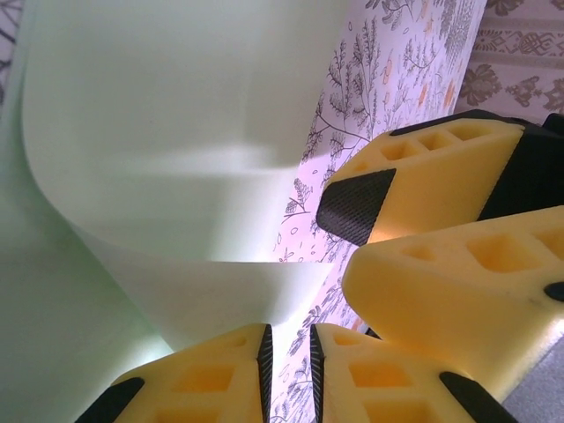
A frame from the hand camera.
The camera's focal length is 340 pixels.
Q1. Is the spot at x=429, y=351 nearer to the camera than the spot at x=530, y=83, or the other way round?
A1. the spot at x=429, y=351

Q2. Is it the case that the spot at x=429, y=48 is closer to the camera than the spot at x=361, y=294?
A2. nope

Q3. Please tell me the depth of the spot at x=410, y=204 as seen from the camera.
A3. around 4.2 in

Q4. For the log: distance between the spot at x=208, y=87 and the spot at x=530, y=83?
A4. around 24.9 in

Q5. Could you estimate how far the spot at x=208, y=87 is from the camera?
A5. around 3.2 in

